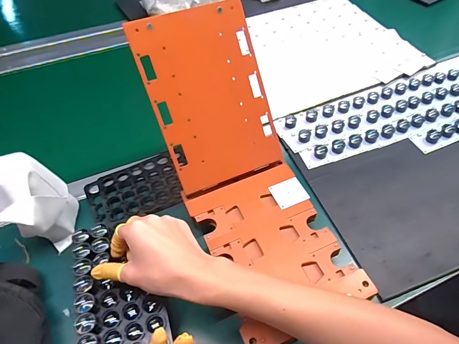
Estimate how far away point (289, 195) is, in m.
0.481
